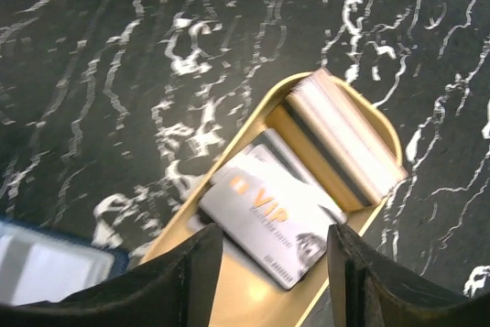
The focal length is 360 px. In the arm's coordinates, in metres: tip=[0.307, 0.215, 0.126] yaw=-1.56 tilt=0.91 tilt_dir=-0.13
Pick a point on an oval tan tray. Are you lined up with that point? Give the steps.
Oval tan tray: at (257, 316)
Spot straight below the gripper: (254, 216)
Gap right in the image ≈ 0.004 m
Gap up in the image ≈ -0.071 m
Image right, in the arm's axes = (cos(yaw), sin(yaw)) = (cos(-1.56), sin(-1.56)) = (0.011, -1.000)
Image up, in the arm's axes = (-sin(yaw), cos(yaw)) = (1.000, 0.011)
Move = gap right × image right + gap up × image up = 0.004 × (0.011, -1.000) + (-0.071) × (1.000, 0.011) = (-0.071, -0.005) m
Target = tip + move = (0.307, 0.215) + (-0.071, -0.005) = (0.236, 0.210) m
Length of the move = √((-0.071)² + (-0.005)²) = 0.071 m
Lined up (within 0.02 m)? 0.071 ≥ 0.02, so no
